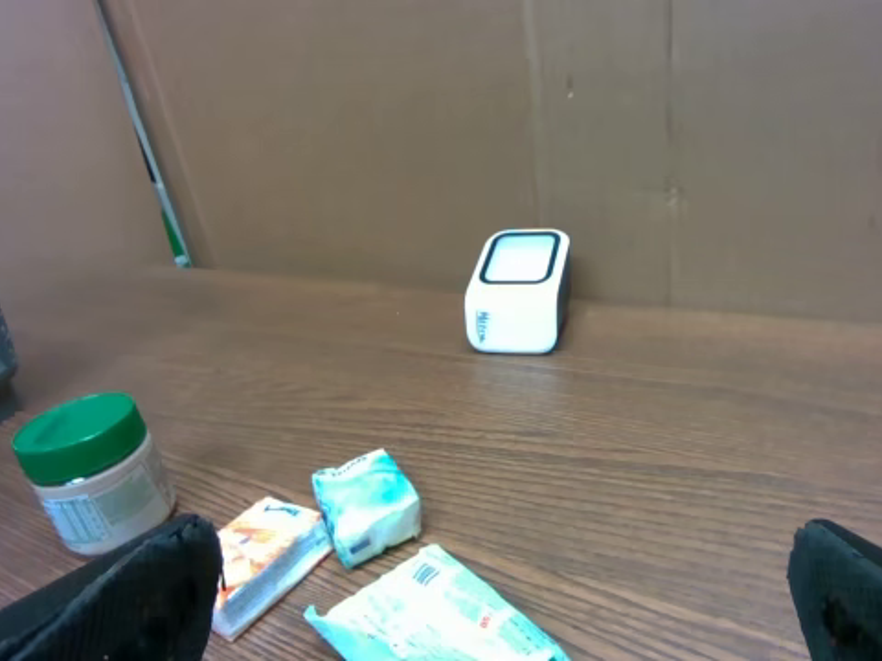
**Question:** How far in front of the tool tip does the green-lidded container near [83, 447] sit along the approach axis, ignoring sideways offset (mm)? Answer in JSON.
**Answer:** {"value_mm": 212}

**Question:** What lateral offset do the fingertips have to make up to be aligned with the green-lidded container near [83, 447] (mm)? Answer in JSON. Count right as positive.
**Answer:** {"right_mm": -251}

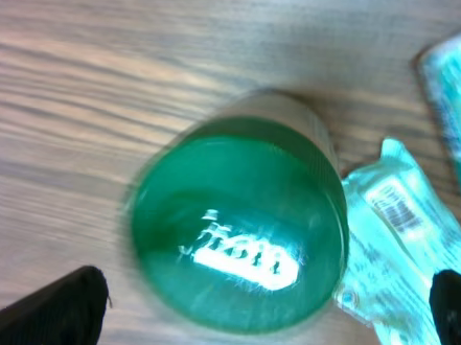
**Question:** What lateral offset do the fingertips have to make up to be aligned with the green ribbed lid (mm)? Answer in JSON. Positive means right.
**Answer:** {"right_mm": -8}

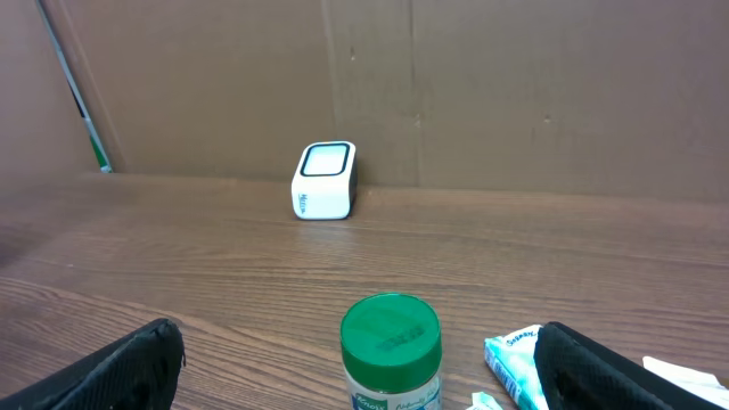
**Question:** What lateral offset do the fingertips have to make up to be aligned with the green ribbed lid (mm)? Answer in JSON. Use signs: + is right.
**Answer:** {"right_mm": 19}

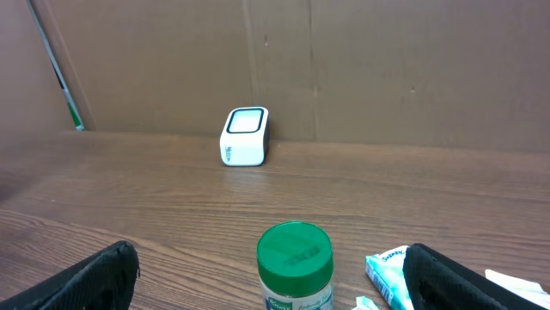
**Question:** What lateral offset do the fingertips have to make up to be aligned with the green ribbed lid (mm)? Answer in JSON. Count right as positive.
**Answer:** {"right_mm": 19}

